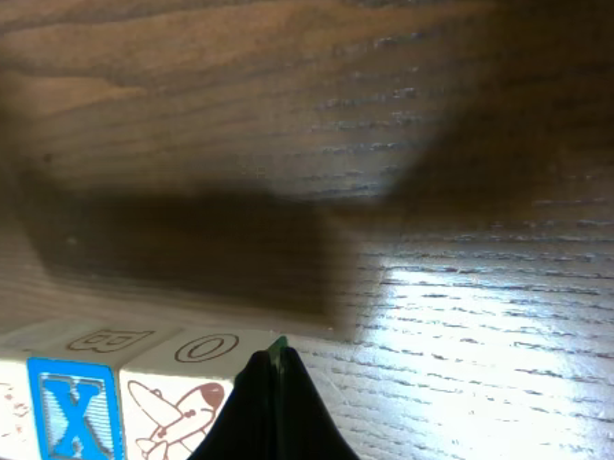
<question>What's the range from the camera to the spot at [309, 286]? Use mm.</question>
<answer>132 millimeters</answer>
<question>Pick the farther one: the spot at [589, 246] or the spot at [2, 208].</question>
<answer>the spot at [2, 208]</answer>
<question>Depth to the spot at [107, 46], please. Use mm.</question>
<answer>139 millimeters</answer>
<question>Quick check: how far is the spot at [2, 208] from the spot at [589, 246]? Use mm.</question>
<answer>224 millimeters</answer>
